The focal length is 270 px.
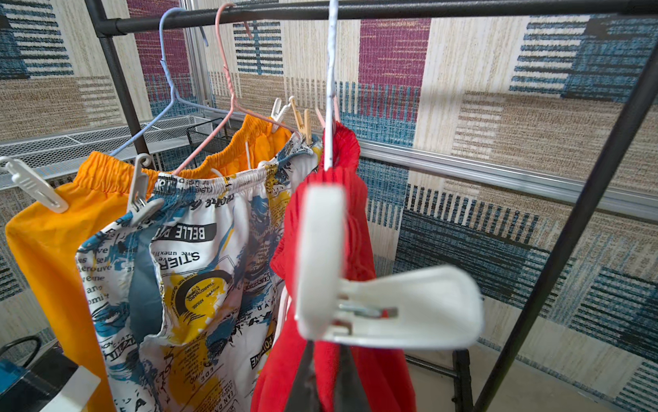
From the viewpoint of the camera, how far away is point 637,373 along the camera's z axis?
1.656 feet

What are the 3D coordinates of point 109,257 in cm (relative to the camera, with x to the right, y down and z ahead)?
(-21.1, 4.5, 25.6)

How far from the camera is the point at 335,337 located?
7.8 cm

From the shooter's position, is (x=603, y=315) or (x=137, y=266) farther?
(x=603, y=315)

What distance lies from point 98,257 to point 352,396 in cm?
28.5

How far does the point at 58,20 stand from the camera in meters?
0.518

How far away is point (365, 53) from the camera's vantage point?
0.538 metres

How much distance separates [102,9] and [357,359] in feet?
1.688

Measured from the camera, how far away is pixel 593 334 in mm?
523

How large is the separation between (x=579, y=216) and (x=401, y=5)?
0.261 metres

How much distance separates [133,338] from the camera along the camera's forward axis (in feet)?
0.918

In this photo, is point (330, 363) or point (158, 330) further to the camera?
point (158, 330)

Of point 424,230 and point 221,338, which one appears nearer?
point 221,338

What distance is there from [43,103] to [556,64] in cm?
92.9

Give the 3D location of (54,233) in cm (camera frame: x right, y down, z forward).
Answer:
(-28.9, 2.7, 27.9)

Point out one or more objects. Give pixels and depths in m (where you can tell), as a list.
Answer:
- white clothespin [361,294]
- printed waistband [221,188]: 0.338 m

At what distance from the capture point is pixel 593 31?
0.370 meters

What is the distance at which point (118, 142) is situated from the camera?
0.611 meters
